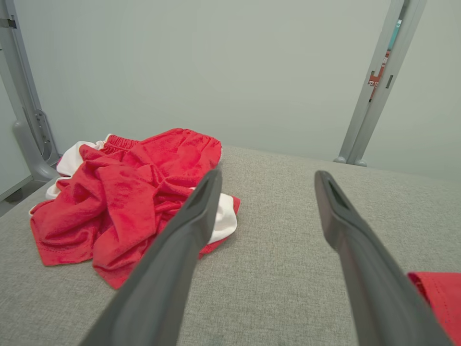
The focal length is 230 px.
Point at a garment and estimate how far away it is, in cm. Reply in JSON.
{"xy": [125, 192], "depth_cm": 21.6}
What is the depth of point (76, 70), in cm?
66.5
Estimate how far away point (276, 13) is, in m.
0.559
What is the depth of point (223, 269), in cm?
20.6
